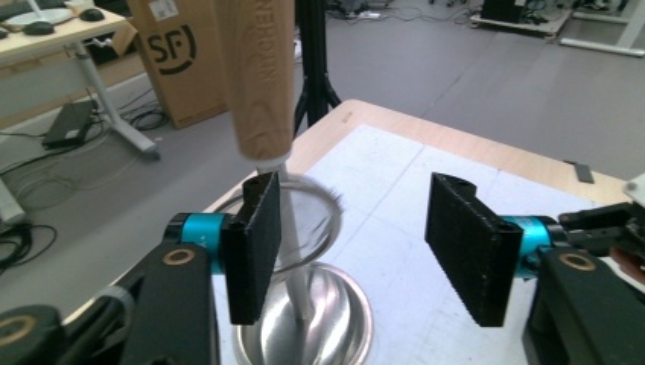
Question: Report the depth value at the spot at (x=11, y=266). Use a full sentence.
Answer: Along the camera's viewing axis, the spot at (x=11, y=266) is 1.17 m out.

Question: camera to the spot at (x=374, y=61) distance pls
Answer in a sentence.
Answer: The distance between the camera and the spot at (x=374, y=61) comes out to 2.32 m.

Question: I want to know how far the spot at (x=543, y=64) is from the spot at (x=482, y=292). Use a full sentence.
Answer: A string stretched from the spot at (x=543, y=64) to the spot at (x=482, y=292) would measure 2.71 m.

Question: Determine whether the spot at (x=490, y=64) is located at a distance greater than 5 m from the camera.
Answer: Nope.

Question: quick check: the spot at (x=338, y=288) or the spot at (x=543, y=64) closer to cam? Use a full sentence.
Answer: Comparing the spot at (x=338, y=288) with the spot at (x=543, y=64), the nearer to the camera is the spot at (x=338, y=288).

